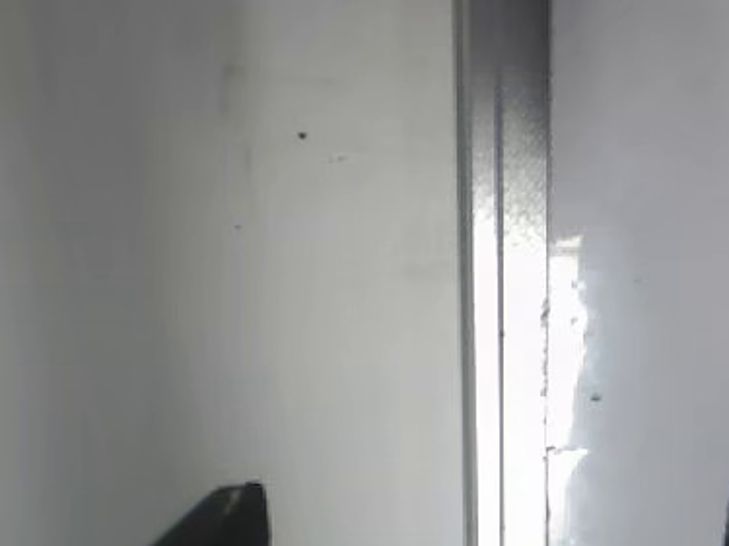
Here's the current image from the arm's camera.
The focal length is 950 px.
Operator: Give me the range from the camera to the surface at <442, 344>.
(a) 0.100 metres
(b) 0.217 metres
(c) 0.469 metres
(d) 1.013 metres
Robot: b
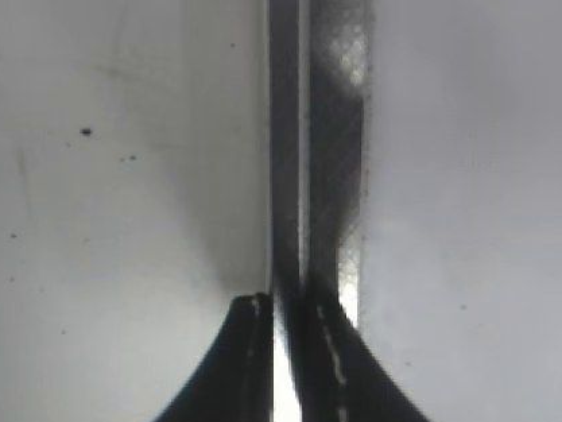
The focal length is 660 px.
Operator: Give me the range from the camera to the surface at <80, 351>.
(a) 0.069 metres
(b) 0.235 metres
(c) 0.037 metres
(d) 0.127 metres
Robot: d
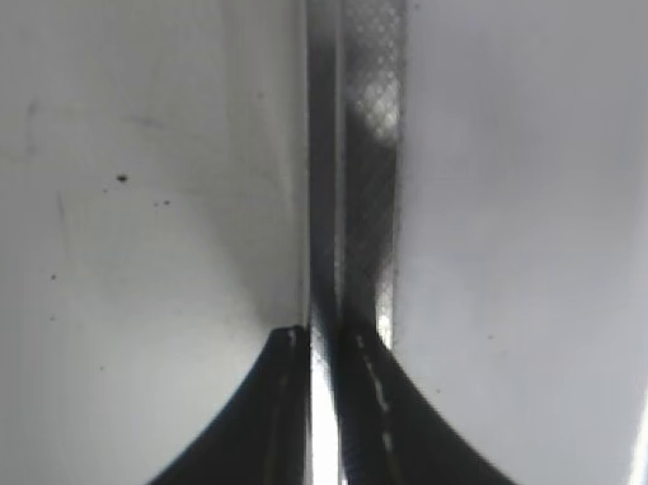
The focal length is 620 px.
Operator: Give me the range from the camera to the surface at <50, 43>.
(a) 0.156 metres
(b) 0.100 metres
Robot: b
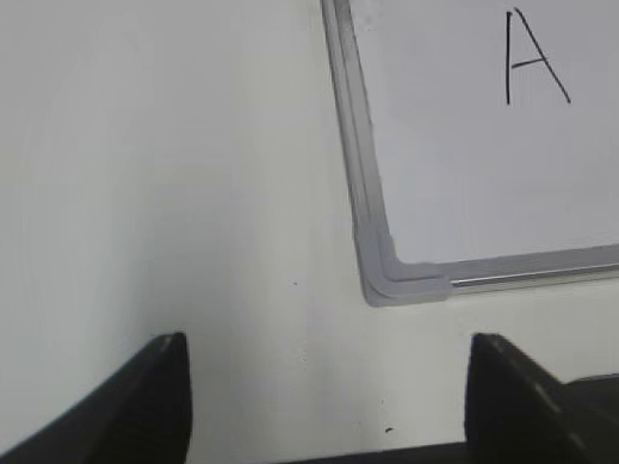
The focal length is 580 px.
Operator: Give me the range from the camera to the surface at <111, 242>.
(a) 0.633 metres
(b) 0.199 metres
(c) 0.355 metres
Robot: c
